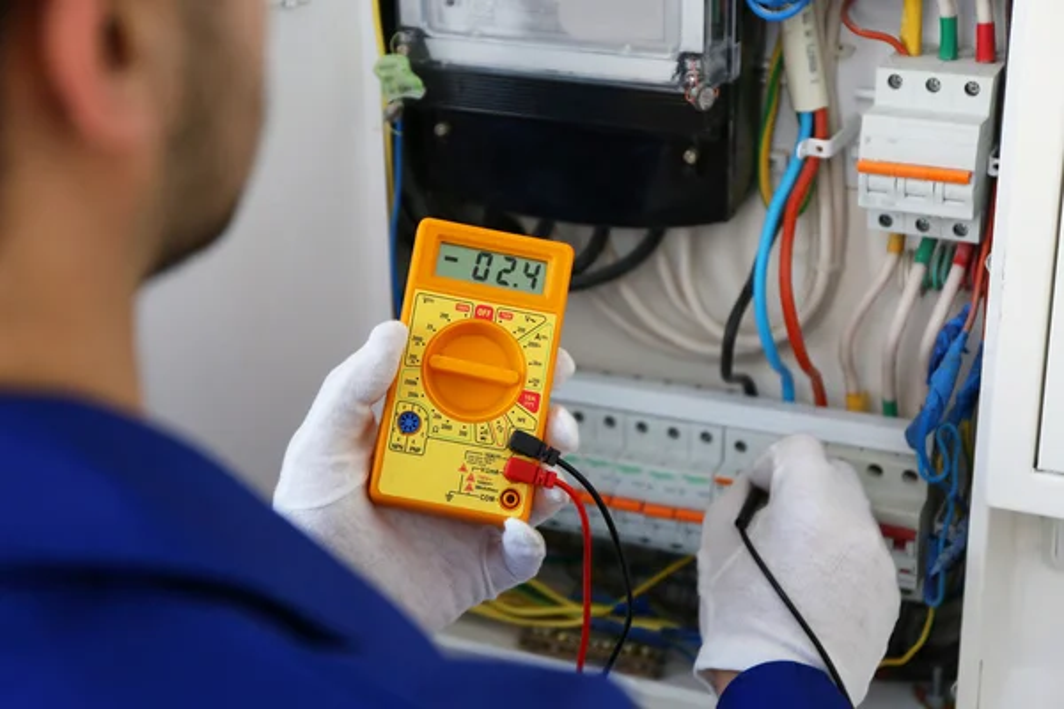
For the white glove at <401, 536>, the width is 11.7 cm.
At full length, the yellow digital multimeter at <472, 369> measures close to 12.5 cm.
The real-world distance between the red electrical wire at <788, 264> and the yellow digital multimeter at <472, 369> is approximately 22.8 cm.
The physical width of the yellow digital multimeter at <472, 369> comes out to 6.5 cm.
